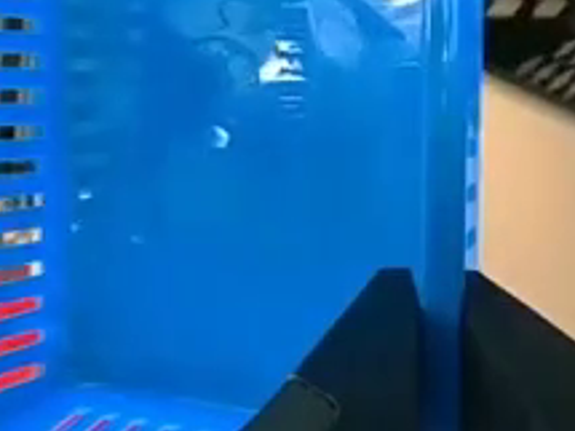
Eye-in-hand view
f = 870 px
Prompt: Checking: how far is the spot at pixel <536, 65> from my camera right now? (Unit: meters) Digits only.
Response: 0.302

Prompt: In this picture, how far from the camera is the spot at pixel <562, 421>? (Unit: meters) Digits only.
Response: 0.066

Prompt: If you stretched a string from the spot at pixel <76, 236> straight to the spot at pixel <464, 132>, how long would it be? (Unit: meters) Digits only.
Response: 0.112

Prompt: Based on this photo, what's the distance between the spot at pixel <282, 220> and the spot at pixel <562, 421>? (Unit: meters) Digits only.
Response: 0.102

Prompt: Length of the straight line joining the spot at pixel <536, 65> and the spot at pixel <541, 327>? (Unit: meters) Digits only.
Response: 0.235

